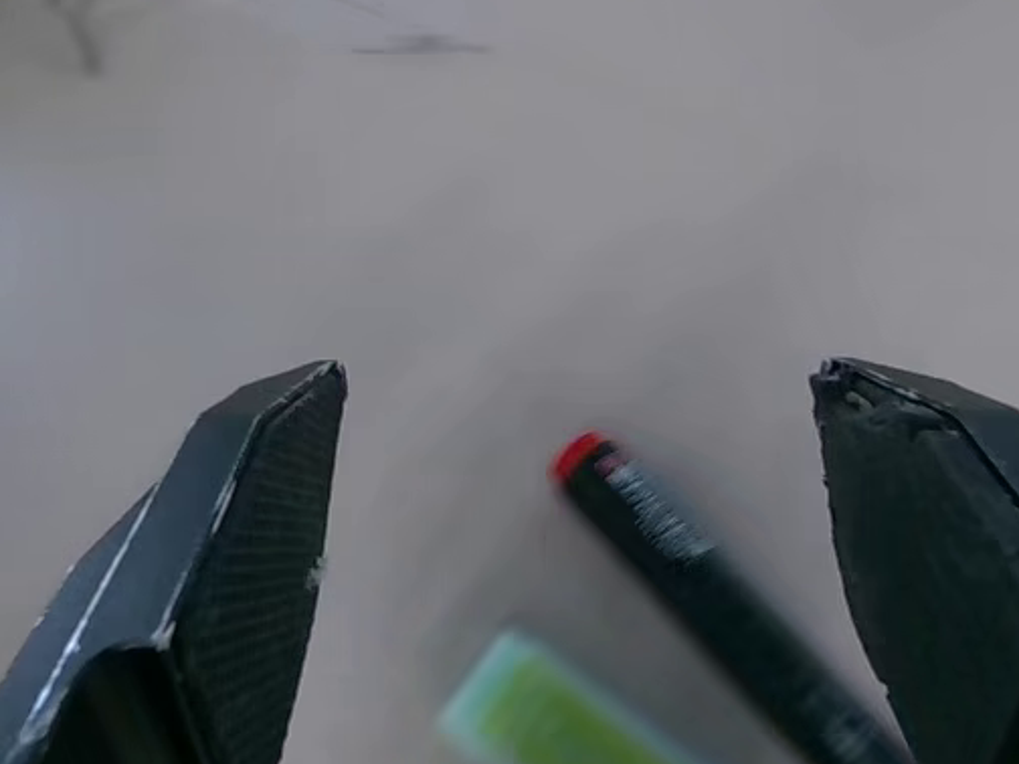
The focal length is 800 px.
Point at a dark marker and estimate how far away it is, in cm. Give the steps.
Position in the image: (700, 560)
Opposite edges: (707, 653), (764, 601)
Size in the image = sqrt((764 - 707)^2 + (653 - 601)^2) = 77 px
Actual size ≈ 1.5 cm
Distance from the camera = focal length * actual size / size in the image = 800 * 1.5 / 77 = 15.6 cm
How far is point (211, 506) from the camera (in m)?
0.065
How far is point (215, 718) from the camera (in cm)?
6.2
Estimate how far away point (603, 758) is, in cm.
13.8
